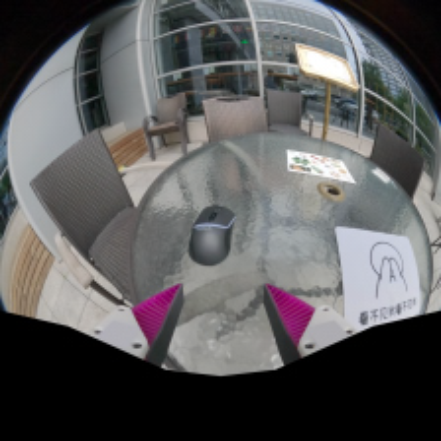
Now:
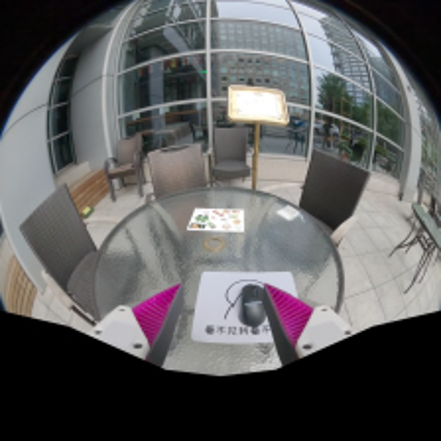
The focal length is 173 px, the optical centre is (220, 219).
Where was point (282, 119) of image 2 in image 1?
[351, 83]
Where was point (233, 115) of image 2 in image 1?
[305, 68]
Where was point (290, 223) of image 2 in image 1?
[388, 186]
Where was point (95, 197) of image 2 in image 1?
[132, 156]
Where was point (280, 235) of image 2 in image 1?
[386, 195]
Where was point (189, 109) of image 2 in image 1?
[237, 70]
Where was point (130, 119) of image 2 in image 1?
[171, 79]
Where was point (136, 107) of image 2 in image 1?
[177, 68]
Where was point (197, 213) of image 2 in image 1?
[293, 155]
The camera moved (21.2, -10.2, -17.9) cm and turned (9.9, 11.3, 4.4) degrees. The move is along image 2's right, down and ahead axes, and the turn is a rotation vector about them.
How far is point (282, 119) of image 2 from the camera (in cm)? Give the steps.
Same point in image 1: (351, 83)
Lens distortion: too large to triangulate
Depth ~ 99.8 cm
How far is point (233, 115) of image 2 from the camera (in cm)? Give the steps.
Same point in image 1: (305, 68)
Lens distortion: too large to triangulate
Depth ~ 100.2 cm
